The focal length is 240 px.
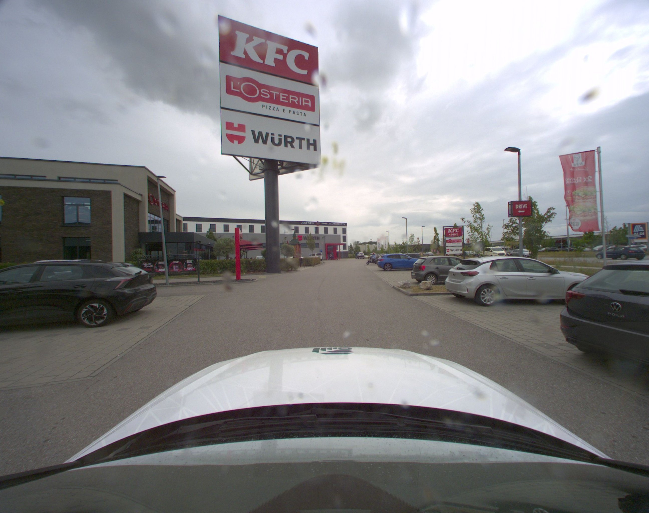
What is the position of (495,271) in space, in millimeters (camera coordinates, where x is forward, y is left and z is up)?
(7159, -4917, -488)

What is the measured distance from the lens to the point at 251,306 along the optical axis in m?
7.54

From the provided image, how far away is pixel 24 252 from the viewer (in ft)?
54.3

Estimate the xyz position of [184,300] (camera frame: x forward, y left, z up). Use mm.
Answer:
(8895, 5285, -1638)

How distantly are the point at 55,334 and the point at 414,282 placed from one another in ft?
43.3

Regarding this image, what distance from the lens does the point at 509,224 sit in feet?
48.2

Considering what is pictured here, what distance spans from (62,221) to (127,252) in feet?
13.7

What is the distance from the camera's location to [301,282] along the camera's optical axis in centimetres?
1393

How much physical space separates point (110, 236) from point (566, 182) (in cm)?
2872

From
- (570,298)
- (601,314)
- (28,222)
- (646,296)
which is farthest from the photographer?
(28,222)

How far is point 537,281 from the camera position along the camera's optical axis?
276 inches

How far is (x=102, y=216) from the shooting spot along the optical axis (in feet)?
58.2

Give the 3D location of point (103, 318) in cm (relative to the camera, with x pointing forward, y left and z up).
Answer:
(555, 517, -144)

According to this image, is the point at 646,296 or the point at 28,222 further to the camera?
the point at 28,222

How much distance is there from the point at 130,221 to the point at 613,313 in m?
26.4

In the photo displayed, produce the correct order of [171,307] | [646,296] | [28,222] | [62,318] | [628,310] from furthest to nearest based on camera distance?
1. [28,222]
2. [171,307]
3. [62,318]
4. [628,310]
5. [646,296]

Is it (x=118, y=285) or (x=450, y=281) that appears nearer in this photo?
(x=118, y=285)

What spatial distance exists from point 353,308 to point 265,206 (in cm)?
1652

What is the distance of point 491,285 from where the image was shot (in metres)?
7.28

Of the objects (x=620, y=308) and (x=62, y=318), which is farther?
(x=62, y=318)

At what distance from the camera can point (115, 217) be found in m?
18.0

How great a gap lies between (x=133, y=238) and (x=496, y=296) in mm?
25329

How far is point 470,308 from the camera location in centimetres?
680
